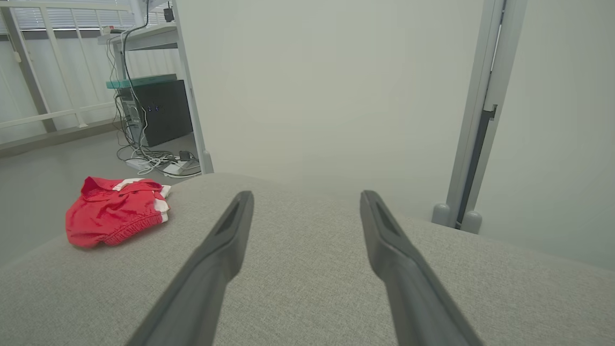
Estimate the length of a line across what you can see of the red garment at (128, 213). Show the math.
Physical size ≈ 17.4 cm
Edges: (66, 211), (168, 215)
Apparent size = sqrt((168 - 66)^2 + (215 - 211)^2) = 102 px
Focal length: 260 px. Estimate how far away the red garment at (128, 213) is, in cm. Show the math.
Distance from the camera = focal length * physical size / apparent size = 260 * 17.4 / 102 = 44.4 cm
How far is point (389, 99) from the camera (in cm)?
67.7
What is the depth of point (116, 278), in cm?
32.9
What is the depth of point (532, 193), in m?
0.573
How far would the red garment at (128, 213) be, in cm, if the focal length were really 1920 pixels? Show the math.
Distance from the camera = focal length * physical size / apparent size = 1920 * 17.4 / 102 = 327.5 cm
